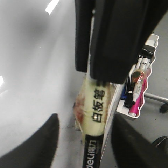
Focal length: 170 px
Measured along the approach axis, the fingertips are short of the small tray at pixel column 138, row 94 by 0.245 m.
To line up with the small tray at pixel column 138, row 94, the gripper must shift right.
